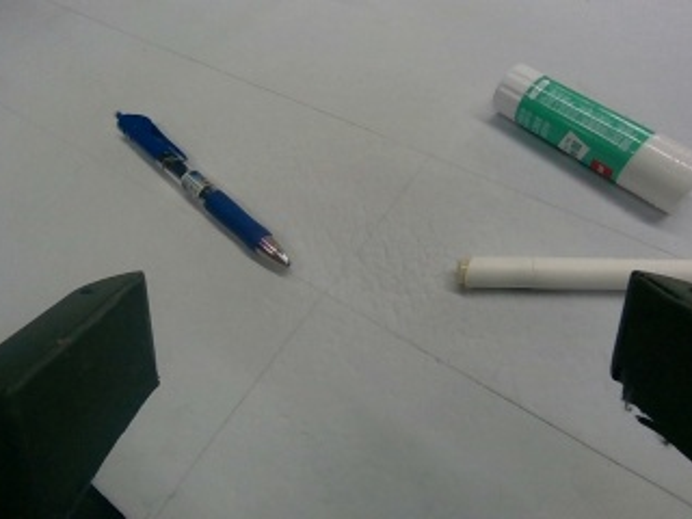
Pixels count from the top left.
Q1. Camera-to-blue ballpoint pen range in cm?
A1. 25.8cm.

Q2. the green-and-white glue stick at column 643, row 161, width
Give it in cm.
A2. 2.5cm.

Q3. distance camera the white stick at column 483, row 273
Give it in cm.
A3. 19.0cm.

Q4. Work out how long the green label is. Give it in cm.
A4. 5.4cm.

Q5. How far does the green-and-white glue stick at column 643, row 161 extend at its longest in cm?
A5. 9.5cm.

